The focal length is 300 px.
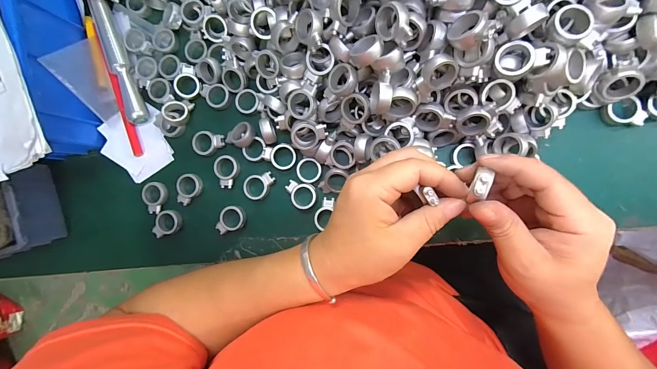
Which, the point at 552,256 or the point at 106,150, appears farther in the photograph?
the point at 106,150

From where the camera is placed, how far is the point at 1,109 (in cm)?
25.3

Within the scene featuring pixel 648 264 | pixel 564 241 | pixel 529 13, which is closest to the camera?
pixel 564 241

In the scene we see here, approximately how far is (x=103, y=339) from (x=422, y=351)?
0.209 meters

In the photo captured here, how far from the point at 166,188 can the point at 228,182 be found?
7.4cm

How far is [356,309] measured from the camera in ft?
0.744

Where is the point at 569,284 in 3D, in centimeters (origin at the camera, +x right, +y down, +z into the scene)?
(15.1, 6.3, 18.7)

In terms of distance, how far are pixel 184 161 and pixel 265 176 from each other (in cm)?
9.7

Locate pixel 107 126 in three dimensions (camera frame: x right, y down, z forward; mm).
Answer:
(-242, -64, 326)

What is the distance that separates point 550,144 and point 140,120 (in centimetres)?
41.0

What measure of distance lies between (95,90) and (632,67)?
49.5cm

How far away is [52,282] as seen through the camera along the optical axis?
1249mm

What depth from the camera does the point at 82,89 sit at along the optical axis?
1.021ft

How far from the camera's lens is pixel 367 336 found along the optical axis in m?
0.201

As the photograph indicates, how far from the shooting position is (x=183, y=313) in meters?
0.230

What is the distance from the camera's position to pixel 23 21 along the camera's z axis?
26.9 centimetres

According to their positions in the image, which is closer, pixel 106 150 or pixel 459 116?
pixel 459 116

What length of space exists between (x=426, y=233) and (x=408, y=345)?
0.079 meters

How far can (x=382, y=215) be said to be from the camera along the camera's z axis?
0.194m

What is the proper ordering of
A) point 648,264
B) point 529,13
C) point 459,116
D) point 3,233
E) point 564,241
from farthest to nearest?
point 648,264 → point 3,233 → point 459,116 → point 529,13 → point 564,241

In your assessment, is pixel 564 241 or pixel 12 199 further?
pixel 12 199

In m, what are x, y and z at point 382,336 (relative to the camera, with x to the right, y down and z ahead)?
(0.037, 0.105, 0.205)

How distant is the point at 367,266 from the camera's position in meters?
0.194
